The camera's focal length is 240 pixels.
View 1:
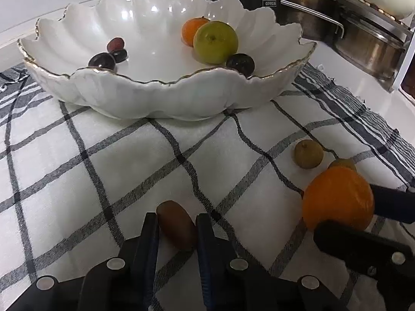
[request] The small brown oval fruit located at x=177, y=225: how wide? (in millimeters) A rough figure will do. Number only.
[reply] 18
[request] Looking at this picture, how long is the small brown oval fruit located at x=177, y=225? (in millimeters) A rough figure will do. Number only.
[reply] 32
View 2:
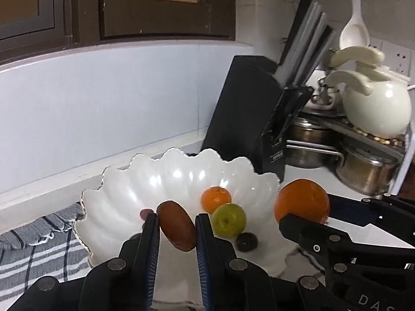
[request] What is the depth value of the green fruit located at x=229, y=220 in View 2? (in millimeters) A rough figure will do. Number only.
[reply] 292
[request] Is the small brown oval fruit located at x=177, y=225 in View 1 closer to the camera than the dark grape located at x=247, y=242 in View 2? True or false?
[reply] True.
